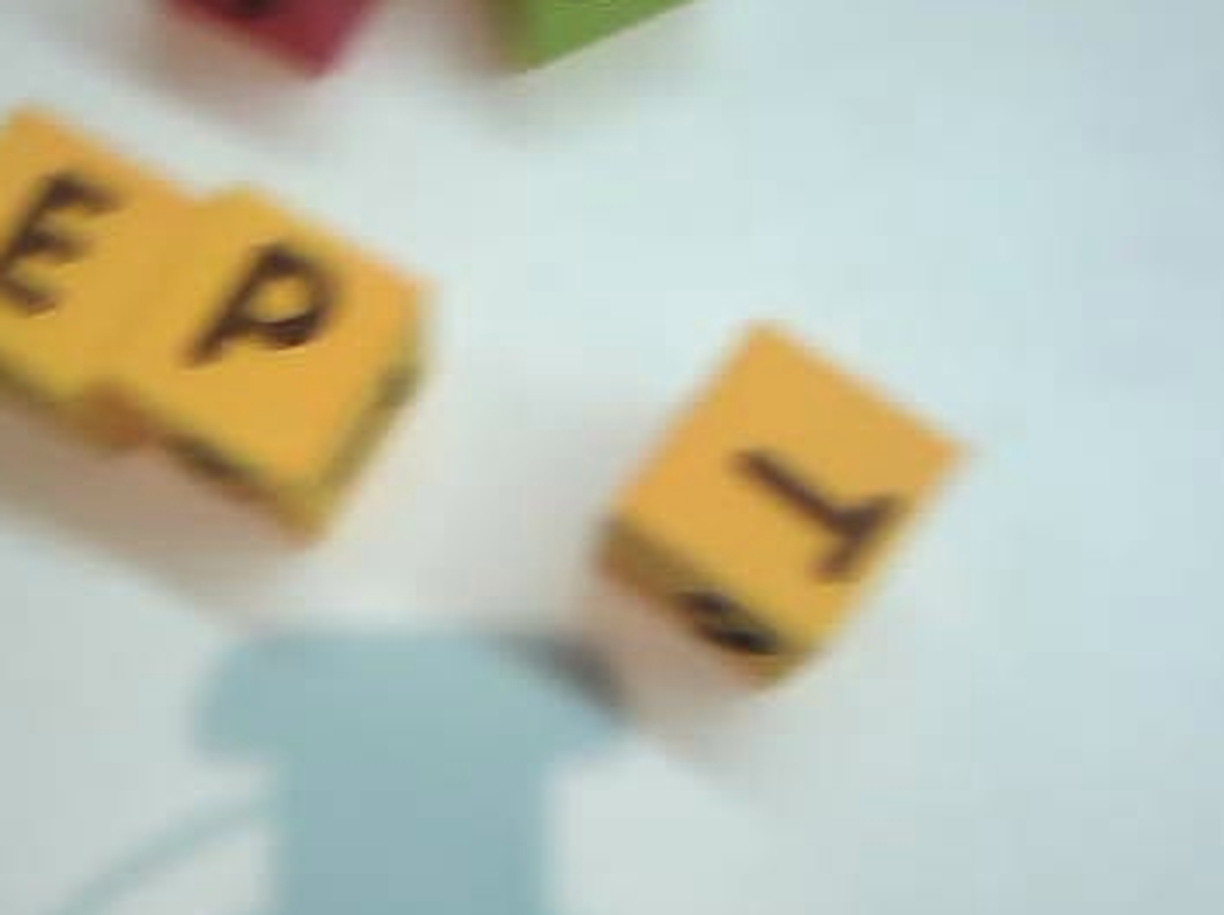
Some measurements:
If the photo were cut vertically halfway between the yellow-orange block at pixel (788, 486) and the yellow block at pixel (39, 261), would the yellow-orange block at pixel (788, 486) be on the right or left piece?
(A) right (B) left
A
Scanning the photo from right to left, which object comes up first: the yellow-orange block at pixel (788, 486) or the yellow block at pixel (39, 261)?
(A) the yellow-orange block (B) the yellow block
A
